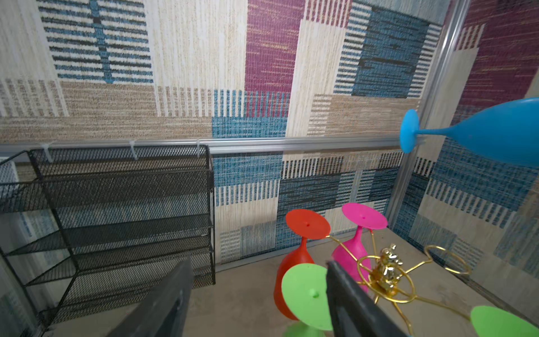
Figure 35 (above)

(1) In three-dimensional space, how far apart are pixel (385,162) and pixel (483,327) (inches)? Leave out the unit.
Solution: 26.1
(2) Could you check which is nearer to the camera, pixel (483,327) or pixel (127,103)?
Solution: pixel (483,327)
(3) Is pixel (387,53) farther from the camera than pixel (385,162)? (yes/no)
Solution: no
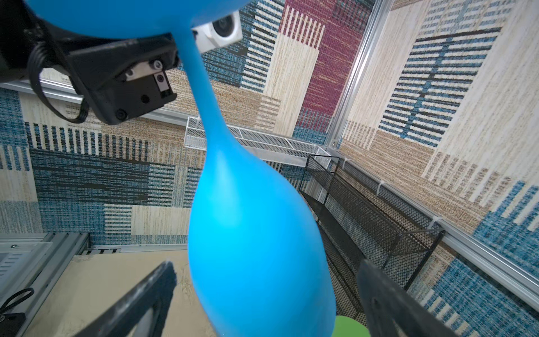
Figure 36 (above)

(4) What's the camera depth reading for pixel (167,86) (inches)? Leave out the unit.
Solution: 7.2
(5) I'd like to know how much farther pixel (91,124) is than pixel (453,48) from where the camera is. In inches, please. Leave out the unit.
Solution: 3.0
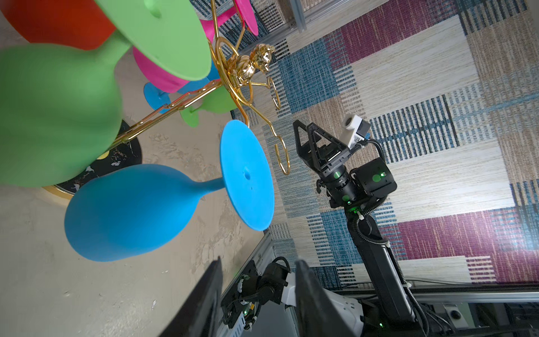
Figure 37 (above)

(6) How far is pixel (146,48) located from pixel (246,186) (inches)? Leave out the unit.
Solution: 3.5
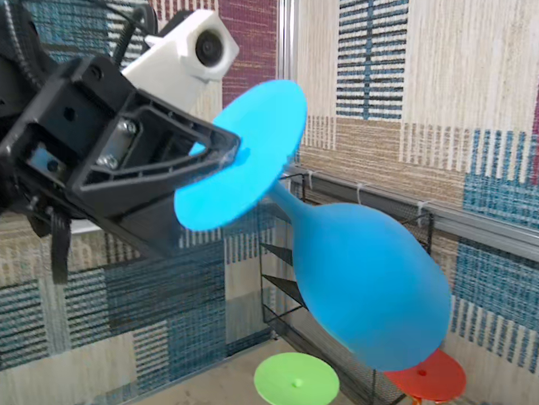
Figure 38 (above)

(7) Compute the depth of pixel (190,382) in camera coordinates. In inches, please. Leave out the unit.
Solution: 31.2
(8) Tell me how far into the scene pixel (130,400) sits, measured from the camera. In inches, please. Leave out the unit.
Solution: 29.5
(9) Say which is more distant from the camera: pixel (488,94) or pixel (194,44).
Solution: pixel (488,94)
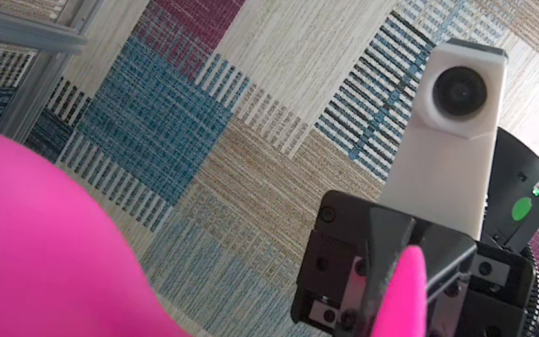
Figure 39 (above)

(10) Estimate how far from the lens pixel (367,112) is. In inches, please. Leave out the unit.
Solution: 27.4
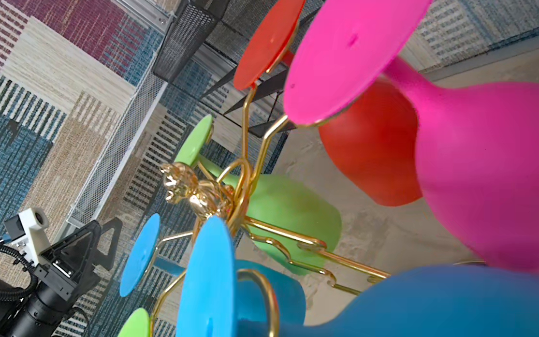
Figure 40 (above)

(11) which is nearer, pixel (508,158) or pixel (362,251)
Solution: pixel (508,158)
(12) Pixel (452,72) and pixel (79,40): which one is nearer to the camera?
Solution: pixel (452,72)
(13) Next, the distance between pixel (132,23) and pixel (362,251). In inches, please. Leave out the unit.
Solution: 28.2
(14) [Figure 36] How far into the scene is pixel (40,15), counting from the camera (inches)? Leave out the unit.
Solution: 2.4
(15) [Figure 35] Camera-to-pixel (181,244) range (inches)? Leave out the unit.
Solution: 20.1
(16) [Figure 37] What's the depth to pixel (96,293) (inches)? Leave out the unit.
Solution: 11.0
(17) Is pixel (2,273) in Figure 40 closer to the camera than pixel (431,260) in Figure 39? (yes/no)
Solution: no
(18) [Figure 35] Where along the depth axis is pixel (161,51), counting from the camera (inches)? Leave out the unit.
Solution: 15.3
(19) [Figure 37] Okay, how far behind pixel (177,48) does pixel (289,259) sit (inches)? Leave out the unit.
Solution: 29.9
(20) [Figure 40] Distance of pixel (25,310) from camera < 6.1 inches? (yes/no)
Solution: no
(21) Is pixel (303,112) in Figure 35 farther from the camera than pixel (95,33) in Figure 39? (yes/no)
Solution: no
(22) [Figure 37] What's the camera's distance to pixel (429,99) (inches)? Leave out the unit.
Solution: 23.8
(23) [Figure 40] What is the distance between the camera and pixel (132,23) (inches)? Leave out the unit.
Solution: 31.6
